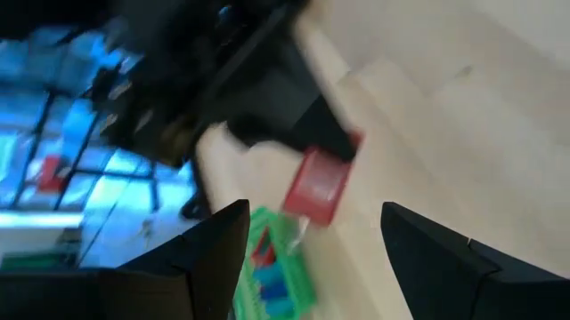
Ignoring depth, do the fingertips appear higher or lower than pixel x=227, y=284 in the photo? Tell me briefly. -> In the photo, the fingertips appear higher than pixel x=227, y=284.
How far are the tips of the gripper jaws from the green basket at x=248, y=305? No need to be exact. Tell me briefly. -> 37 centimetres, roughly.
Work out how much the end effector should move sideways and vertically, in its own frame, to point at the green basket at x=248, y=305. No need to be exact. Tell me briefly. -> Shift 7 centimetres left and 28 centimetres down.
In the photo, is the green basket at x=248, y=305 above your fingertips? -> No.
